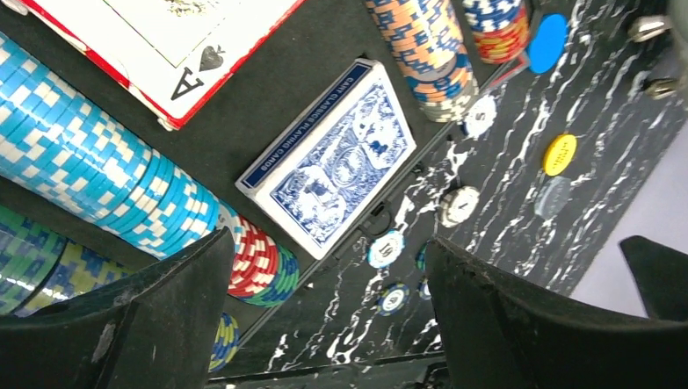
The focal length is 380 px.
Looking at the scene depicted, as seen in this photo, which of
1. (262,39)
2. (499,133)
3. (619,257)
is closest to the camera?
(262,39)

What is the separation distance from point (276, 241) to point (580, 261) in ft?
2.04

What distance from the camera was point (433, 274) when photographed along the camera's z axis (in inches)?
5.31

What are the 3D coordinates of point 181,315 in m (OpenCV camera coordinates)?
(-0.043, 0.032, 0.100)

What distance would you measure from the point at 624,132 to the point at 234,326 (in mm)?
556

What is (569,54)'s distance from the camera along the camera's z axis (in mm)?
374

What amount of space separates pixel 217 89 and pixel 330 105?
5.4 cm

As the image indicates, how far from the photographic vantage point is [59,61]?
12.7cm

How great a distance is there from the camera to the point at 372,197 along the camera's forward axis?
22.4cm

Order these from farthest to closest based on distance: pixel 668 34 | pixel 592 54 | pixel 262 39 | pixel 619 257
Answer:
1. pixel 619 257
2. pixel 668 34
3. pixel 592 54
4. pixel 262 39

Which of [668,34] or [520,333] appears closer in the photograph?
[520,333]

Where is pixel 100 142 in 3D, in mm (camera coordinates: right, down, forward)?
(-88, -19, 134)

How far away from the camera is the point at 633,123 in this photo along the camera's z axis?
520 mm

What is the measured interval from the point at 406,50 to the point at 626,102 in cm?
43.8

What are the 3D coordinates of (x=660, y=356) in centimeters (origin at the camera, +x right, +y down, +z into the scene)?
(3.7, 1.9, 4.5)

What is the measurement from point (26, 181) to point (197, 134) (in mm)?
62

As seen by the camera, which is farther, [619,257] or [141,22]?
[619,257]

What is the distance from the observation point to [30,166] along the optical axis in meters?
0.12

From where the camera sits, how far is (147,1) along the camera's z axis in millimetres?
126

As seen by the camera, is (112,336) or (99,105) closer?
(112,336)

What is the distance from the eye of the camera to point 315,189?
7.53 inches

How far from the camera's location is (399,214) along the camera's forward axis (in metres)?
0.34

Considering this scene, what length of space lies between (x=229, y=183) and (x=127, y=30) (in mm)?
78
